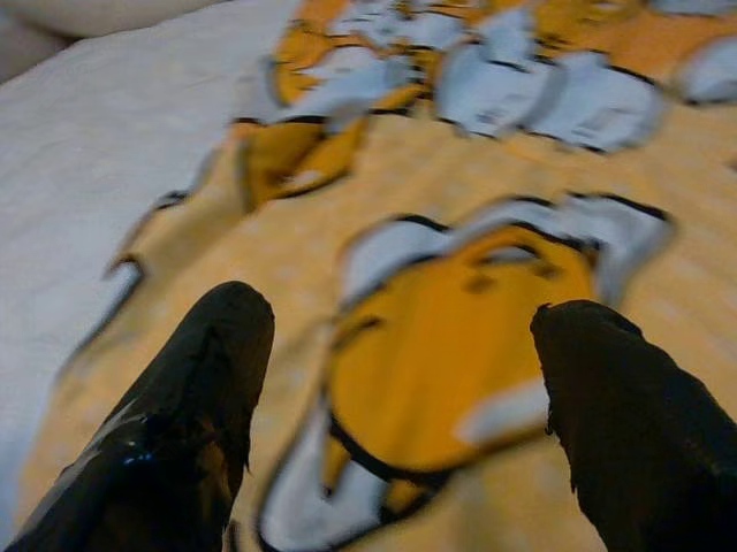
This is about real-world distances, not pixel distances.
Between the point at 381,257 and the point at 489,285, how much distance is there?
0.06m

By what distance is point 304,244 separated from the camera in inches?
11.32

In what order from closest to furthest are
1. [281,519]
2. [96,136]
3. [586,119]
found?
[281,519], [586,119], [96,136]

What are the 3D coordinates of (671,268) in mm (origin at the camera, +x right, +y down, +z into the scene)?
(147, -2, 225)

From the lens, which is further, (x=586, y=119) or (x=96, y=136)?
(x=96, y=136)

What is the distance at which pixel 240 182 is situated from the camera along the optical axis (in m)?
0.33

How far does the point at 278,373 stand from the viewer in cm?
23.8

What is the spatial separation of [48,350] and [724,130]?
47.6 centimetres

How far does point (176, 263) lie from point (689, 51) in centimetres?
42.0

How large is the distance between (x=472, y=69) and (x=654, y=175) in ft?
0.67

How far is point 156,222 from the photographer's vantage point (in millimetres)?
313

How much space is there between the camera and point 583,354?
0.08 m

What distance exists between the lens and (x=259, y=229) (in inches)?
12.12

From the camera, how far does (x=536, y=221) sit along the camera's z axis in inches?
10.31

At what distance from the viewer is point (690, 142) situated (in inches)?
11.47

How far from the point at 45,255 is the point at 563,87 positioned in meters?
0.47

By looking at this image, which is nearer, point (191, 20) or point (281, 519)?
point (281, 519)

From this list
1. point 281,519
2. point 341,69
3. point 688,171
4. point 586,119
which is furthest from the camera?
point 341,69

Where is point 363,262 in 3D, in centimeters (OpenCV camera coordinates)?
(-0.3, -0.6, 26.4)

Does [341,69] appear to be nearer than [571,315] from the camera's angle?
No

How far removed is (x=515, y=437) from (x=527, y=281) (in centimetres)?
7.7

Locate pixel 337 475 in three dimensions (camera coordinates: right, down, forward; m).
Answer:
(-0.014, 0.090, 0.207)

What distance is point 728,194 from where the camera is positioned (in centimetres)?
25.2
